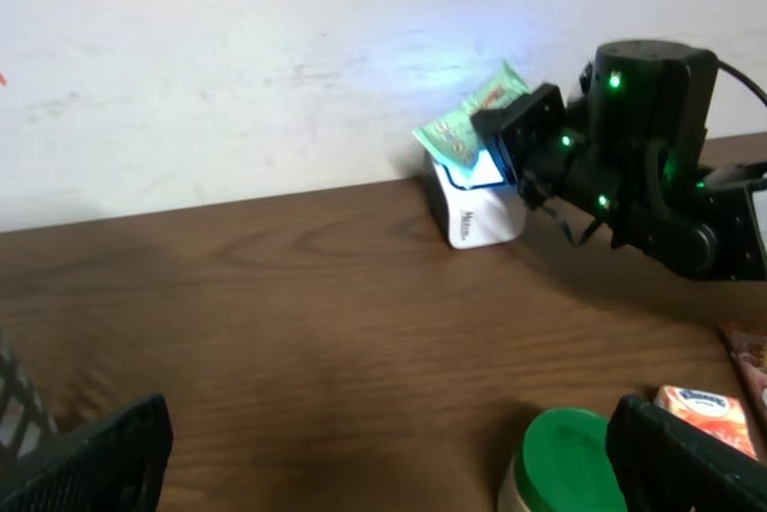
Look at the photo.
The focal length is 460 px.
| jaw tips to the teal packet @ [448, 137] forward along the gripper's pointing direction (centimeters) | 40 |
| lateral correction for the teal packet @ [448, 137] | right |
